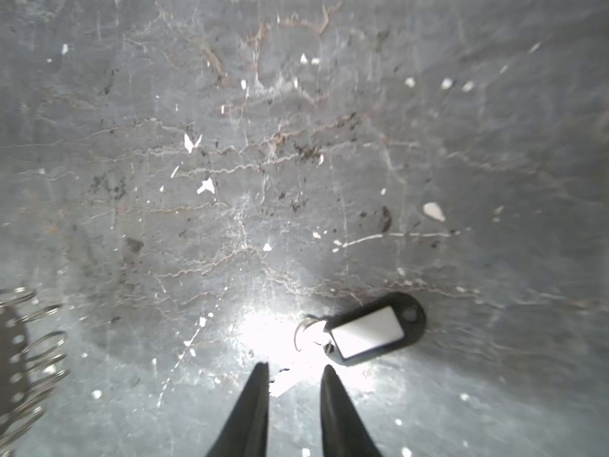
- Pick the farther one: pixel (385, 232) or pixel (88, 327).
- Pixel (88, 327).
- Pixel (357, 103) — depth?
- Around 112 millimetres.
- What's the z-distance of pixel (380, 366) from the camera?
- It's roughly 120 millimetres from the lens.
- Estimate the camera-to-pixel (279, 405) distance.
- That's 136 millimetres.
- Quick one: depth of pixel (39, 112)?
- I'd say 168 millimetres.
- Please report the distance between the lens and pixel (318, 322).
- Approximately 126 millimetres.
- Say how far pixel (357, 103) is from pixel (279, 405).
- Roughly 145 millimetres in a straight line.
